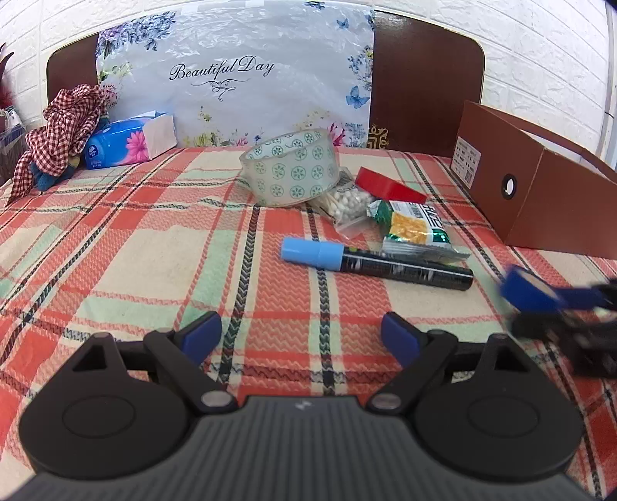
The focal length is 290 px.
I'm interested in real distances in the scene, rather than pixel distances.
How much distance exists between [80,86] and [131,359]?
0.444m

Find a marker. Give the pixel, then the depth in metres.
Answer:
(370, 264), 0.180 metres

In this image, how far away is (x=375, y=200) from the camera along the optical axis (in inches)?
9.44

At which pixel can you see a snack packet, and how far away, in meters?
[417, 231], 0.192 meters

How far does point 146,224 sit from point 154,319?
0.114 meters

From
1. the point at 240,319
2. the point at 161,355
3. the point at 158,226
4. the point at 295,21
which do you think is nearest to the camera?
the point at 161,355

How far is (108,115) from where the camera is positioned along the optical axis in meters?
0.391

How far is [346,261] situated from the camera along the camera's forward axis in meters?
0.180

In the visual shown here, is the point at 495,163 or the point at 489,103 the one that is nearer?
the point at 495,163

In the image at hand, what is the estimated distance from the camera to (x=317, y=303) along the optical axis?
0.165m

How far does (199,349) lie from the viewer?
4.16 inches

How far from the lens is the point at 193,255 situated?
195 mm

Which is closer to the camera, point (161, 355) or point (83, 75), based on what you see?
point (161, 355)

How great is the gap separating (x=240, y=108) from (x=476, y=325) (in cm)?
42.4

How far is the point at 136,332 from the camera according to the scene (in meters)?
0.136

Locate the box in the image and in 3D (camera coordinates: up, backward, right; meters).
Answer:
[540, 185], at (0.055, -0.182, 0.211)

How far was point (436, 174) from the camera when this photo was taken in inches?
13.92

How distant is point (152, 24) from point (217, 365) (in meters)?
0.502

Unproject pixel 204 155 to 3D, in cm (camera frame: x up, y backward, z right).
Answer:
(12.9, -36.9, -13.2)

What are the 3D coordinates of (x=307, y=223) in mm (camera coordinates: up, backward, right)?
(21, -237, 6)
